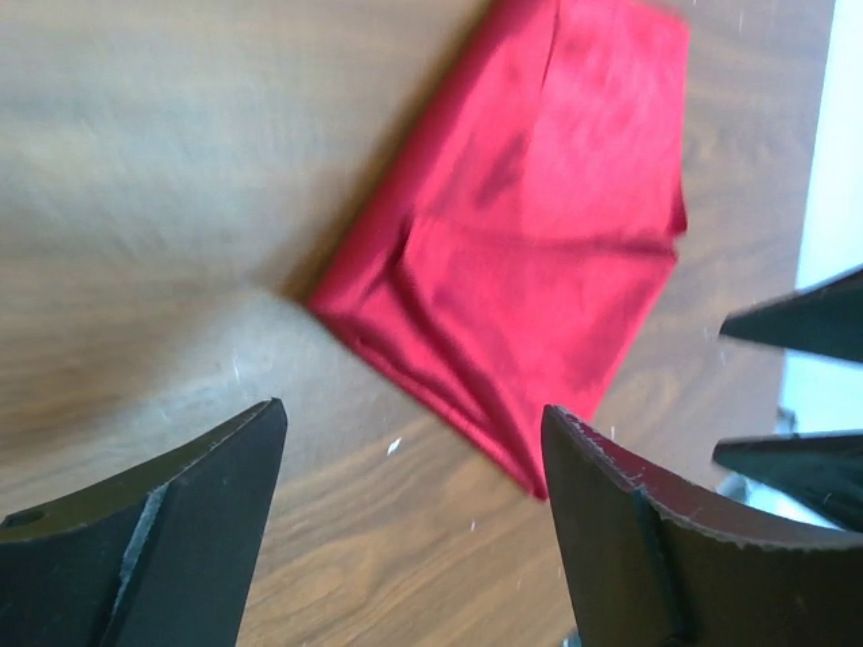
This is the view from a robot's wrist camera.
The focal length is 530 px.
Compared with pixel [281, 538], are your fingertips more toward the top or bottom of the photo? The fingertips are closer to the top edge than pixel [281, 538].
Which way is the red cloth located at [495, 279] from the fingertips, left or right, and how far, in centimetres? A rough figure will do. It's 4 cm right.
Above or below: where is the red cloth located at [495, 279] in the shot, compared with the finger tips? In the shot, the red cloth located at [495, 279] is above the finger tips.
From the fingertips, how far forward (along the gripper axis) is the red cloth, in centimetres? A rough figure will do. 13 cm in the pointing direction.
